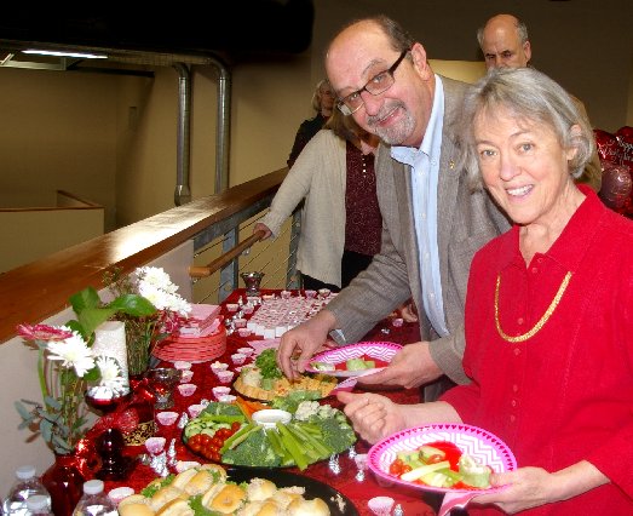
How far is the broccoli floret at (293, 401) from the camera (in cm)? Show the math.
Edge pixels: (274, 408), (318, 390)
Actual span ≈ 11.9 cm
Span in pixels = sqrt((318 - 274)^2 + (408 - 390)^2) = 48 px
Focal length ≈ 810 px
Depth = focal length * actual span / span in pixels = 810 * 11.9 / 48 = 200.8 cm
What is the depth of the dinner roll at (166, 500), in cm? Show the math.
Edge pixels: (152, 509), (180, 490)
Actual span ≈ 6.3 cm
Span in pixels = sqrt((180 - 152)^2 + (509 - 490)^2) = 34 px
Depth = focal length * actual span / span in pixels = 810 * 6.3 / 34 = 150.1 cm
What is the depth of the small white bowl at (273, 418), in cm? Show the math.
Edge pixels: (251, 419), (291, 417)
Actual span ≈ 9.4 cm
Span in pixels = sqrt((291 - 251)^2 + (419 - 417)^2) = 40 px
Depth = focal length * actual span / span in pixels = 810 * 9.4 / 40 = 190.3 cm
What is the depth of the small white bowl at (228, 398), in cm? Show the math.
Edge pixels: (217, 398), (236, 398)
Actual span ≈ 4.8 cm
Span in pixels = 236 - 217 = 19 px
Depth = focal length * actual span / span in pixels = 810 * 4.8 / 19 = 204.6 cm
